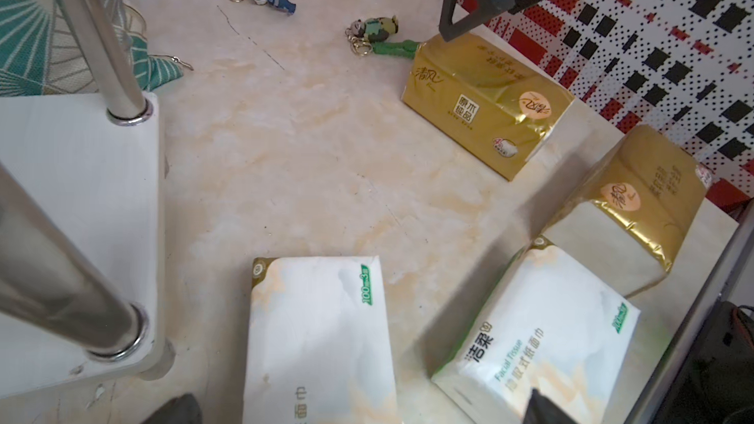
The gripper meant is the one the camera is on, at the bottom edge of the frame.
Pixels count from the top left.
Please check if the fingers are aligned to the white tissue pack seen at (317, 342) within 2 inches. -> No.
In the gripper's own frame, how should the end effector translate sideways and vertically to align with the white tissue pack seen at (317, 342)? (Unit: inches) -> left 0.9, down 2.4
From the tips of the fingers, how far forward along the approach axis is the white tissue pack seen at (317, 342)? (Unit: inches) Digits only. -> 3.4
